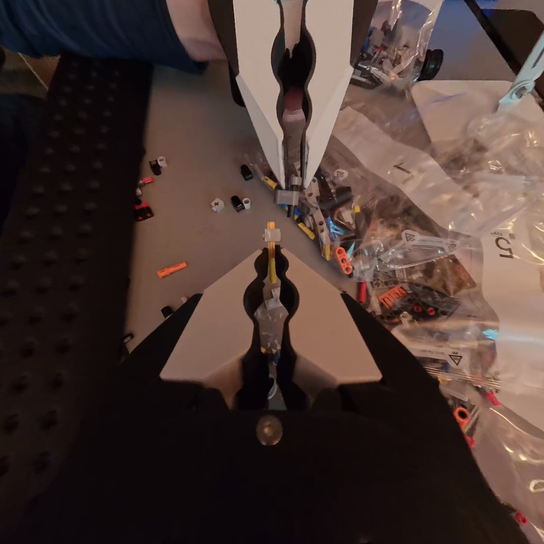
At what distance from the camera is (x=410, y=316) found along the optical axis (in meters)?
0.185

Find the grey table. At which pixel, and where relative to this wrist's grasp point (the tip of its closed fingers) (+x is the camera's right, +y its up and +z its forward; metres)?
(191, 235), offset (-0.076, 0.019, 0.063)

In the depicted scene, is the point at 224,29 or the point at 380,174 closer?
the point at 224,29

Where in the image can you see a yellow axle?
(271, 266)

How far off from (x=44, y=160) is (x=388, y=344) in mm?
303

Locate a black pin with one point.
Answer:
(291,210)

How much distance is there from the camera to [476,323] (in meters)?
0.166

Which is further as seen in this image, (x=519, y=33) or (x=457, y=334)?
(x=519, y=33)

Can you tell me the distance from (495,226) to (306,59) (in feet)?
0.584

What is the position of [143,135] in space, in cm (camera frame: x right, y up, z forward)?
(-14.2, 15.0, 25.2)

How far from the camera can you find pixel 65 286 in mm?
169

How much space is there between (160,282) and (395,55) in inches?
15.01

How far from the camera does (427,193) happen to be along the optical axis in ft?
0.648

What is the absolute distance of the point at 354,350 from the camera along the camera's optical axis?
0.235ft

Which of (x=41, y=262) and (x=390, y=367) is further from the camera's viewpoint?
(x=41, y=262)

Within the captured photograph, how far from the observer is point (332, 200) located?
213 mm

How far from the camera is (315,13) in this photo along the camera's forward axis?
4.69 inches

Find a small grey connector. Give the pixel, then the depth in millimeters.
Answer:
[271,235], 147 millimeters

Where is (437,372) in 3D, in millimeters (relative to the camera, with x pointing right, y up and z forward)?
(120, -73, 166)

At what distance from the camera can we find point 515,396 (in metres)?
0.175

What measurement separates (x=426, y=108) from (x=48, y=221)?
425 mm
